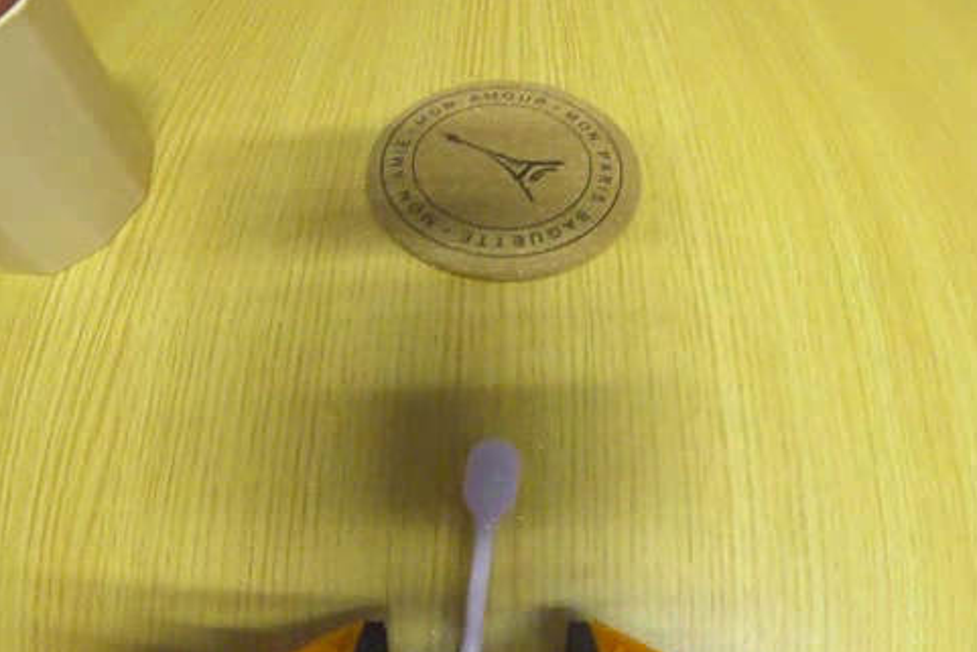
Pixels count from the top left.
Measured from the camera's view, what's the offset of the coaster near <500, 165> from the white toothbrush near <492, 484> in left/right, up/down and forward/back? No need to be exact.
1 cm right, then 11 cm up, then 5 cm forward
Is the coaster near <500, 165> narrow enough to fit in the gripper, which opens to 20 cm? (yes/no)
Yes
